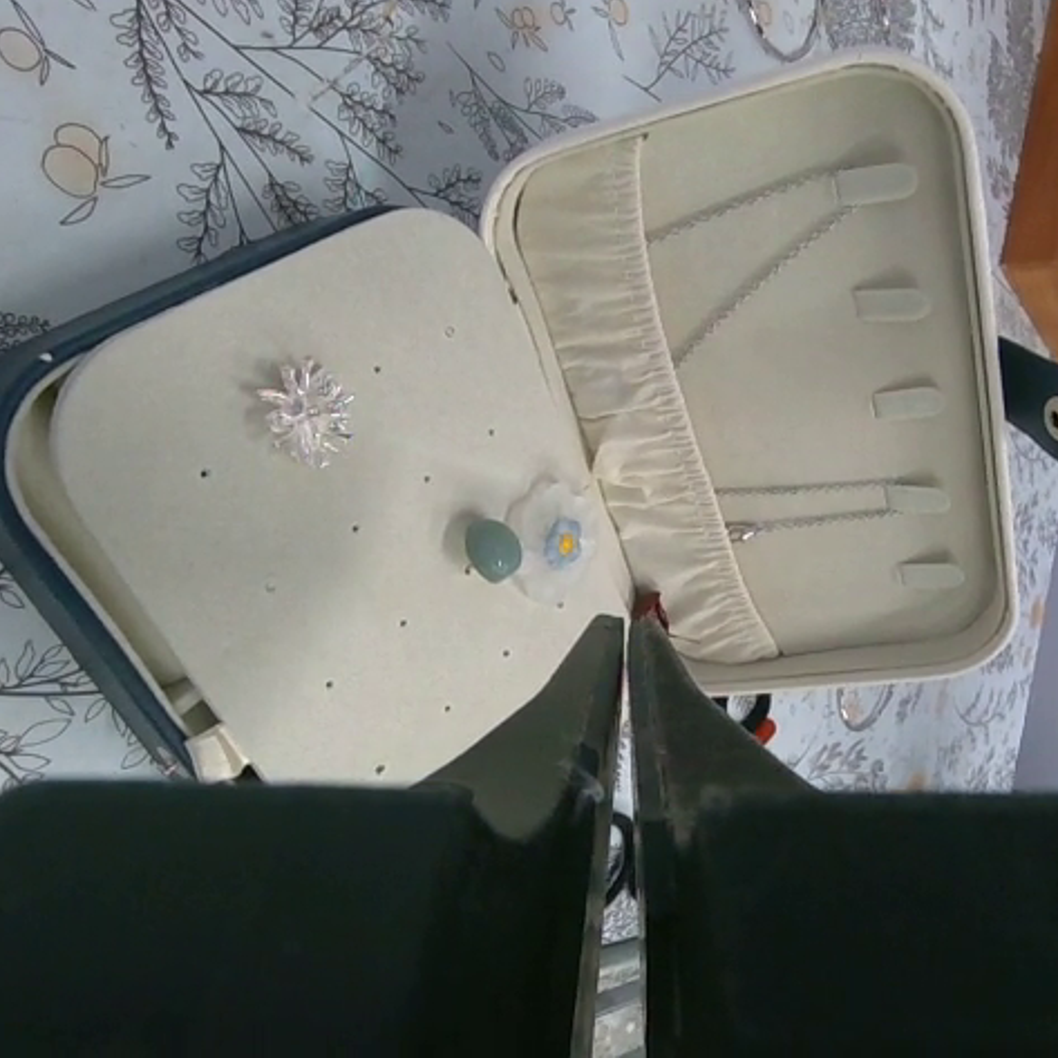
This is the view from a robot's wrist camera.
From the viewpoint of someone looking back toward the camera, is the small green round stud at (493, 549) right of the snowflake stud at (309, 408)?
no
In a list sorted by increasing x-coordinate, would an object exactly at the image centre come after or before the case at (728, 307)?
before
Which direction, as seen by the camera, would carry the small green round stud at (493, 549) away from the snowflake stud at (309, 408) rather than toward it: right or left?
right
